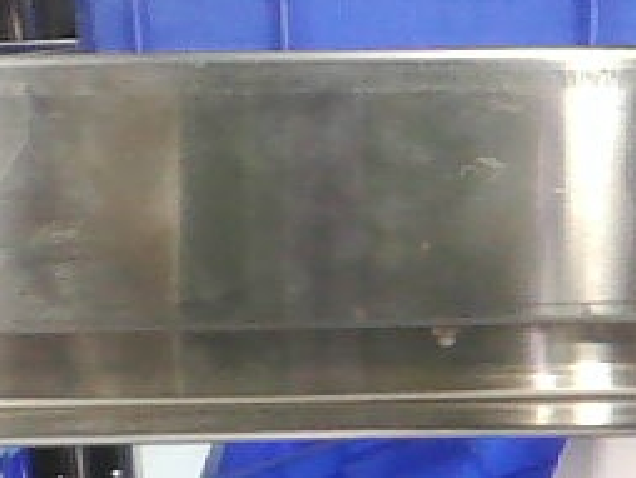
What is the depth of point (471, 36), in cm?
54.9
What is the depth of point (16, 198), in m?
0.303
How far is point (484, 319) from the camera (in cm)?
31.2
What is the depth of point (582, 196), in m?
0.304
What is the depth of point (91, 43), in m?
0.569
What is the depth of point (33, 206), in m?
0.303
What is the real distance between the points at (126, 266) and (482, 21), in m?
0.295
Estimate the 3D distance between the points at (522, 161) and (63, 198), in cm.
11.3
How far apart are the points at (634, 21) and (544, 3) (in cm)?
4.1
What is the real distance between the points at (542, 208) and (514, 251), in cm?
1.2
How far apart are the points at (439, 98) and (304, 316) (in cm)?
6.4
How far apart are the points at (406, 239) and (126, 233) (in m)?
0.070
